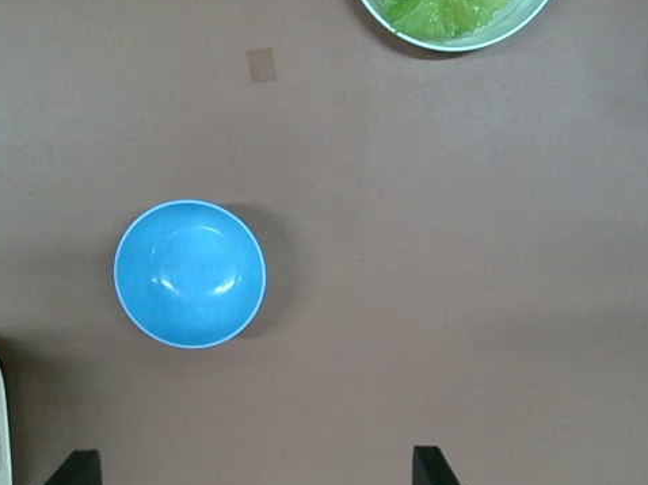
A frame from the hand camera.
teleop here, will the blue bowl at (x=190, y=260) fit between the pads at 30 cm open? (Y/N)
Y.
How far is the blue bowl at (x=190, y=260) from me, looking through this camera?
51.1 cm.
